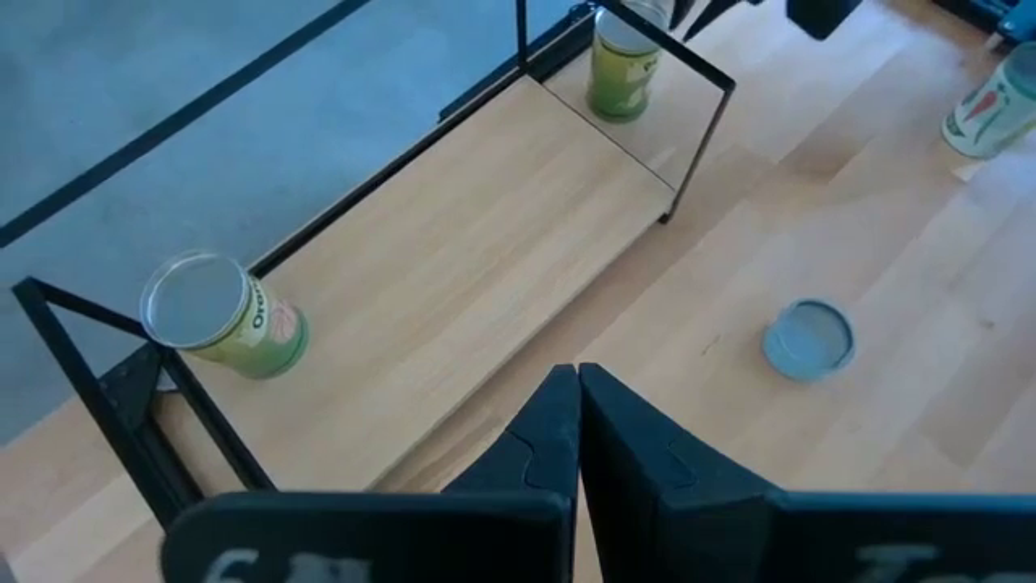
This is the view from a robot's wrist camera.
Question: How much is the width of the can near 214,314?
a) 12.2 cm
b) 6.4 cm
Answer: b

Question: Tell me how far into the scene the can near 214,314 sits, measured from the camera.
a) 33.6 cm
b) 23.1 cm
Answer: a

